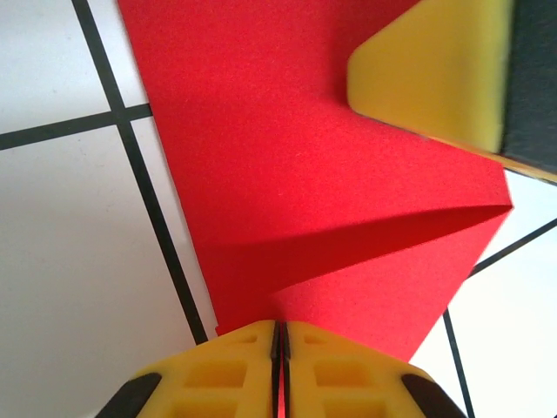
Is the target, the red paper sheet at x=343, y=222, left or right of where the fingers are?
right

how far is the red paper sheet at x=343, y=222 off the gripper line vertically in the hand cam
13 mm up

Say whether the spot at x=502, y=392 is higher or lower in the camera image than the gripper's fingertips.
lower

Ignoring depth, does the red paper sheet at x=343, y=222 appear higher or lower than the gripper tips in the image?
higher

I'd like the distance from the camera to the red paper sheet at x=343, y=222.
~125 mm

